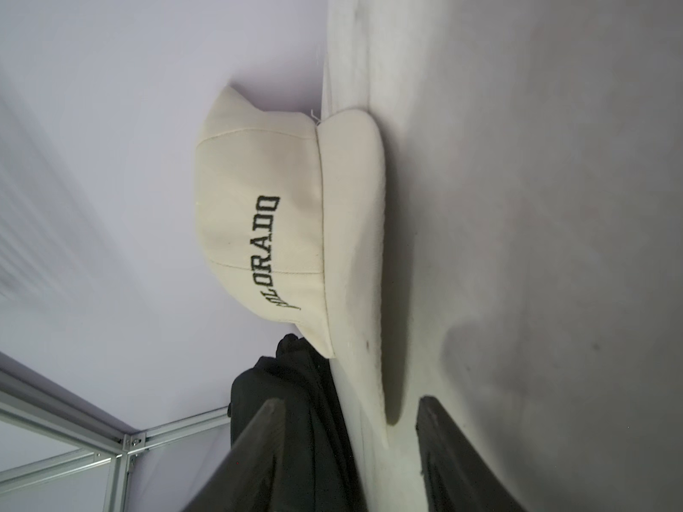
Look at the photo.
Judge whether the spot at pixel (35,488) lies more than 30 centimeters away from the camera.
yes
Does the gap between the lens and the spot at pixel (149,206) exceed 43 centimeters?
no
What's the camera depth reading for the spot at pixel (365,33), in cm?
13.1
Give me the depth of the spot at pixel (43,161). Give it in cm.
21.1
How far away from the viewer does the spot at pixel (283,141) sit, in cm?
18.4
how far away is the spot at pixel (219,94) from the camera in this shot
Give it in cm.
20.9
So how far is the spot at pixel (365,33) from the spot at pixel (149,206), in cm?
23.0
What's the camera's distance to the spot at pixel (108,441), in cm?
56.5
